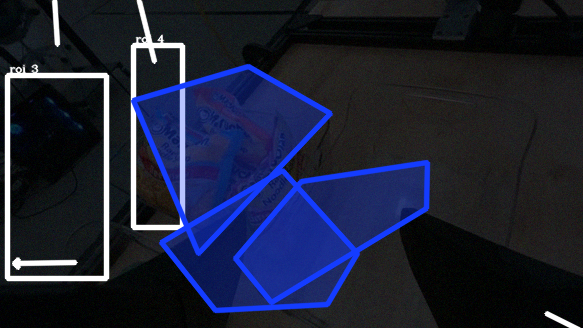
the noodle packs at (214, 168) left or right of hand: Left.
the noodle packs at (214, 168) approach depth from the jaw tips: 210 millimetres.
